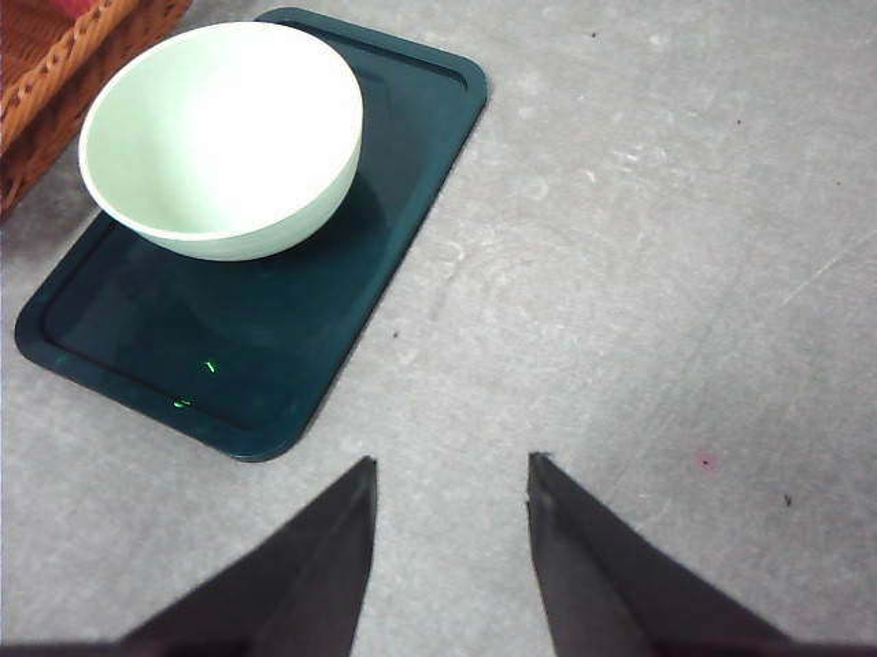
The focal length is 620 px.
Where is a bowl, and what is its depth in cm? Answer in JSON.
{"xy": [221, 143], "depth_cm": 34.3}
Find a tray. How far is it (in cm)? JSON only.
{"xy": [226, 352], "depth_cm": 31.0}
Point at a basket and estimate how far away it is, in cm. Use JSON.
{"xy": [59, 58], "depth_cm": 30.6}
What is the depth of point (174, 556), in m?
0.275
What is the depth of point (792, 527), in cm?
27.2
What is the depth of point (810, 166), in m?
0.350
